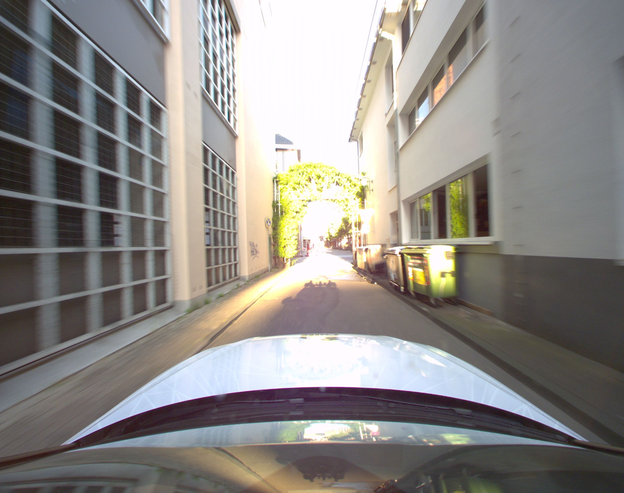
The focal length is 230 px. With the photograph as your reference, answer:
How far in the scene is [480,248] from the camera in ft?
14.7

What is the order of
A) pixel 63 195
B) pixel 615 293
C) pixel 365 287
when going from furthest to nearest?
1. pixel 365 287
2. pixel 63 195
3. pixel 615 293

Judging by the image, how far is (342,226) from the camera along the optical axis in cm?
6346

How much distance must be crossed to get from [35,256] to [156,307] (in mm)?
2279

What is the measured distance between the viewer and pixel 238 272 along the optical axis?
959 cm

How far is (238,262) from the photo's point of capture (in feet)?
31.4

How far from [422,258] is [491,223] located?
4.84ft

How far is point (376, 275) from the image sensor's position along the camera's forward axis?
10.5m

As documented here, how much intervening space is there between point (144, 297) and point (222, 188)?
6.06 m

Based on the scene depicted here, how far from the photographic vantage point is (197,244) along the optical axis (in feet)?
18.6

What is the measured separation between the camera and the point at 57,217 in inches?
117

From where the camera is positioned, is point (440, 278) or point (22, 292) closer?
point (22, 292)

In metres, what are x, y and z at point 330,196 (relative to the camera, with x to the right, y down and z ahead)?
(0.94, -3.23, 15.79)

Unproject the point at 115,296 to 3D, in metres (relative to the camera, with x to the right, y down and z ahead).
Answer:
(-3.31, 0.84, 3.84)

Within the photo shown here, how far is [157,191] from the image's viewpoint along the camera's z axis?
199 inches

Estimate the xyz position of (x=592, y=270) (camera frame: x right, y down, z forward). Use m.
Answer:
(3.10, 0.28, 2.62)

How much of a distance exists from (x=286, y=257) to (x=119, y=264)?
11.6m

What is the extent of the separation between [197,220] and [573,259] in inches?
264

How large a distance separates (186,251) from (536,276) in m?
6.32

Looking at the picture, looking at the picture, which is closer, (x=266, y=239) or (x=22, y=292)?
(x=22, y=292)

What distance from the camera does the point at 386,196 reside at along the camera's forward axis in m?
10.8

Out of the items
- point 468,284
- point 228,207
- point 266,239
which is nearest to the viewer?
point 468,284

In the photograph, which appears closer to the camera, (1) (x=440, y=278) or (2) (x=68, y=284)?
(2) (x=68, y=284)
